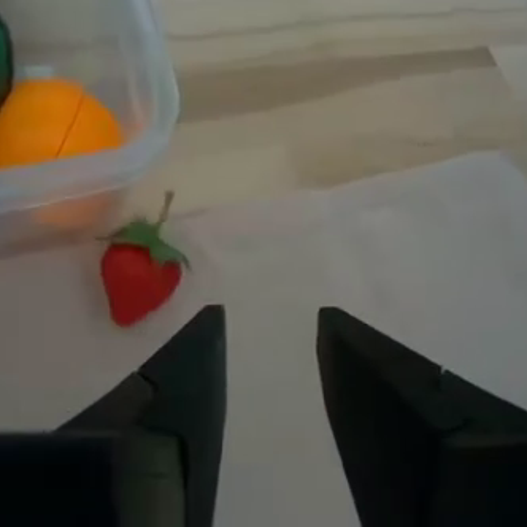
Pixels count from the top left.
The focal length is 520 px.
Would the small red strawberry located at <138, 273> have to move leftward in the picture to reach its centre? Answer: no
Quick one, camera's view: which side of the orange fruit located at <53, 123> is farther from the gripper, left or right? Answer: left
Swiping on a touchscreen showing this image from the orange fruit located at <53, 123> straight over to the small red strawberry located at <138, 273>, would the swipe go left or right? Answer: right
